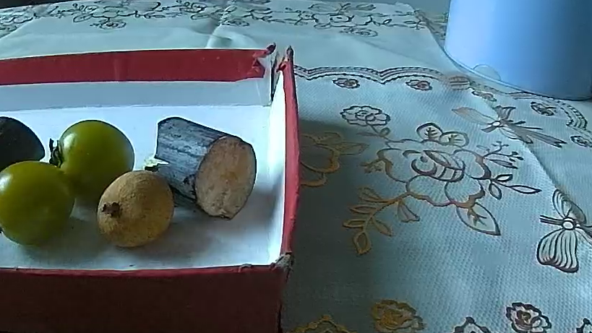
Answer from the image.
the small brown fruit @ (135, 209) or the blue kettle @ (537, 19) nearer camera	small brown fruit
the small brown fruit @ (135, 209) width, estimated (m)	0.028
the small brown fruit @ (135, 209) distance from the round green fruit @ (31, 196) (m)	0.041
